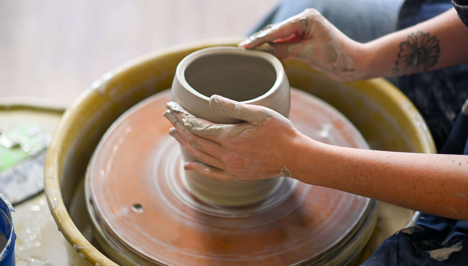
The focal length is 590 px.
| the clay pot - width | 134 mm |
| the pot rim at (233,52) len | 121 mm |
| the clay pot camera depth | 735 mm |
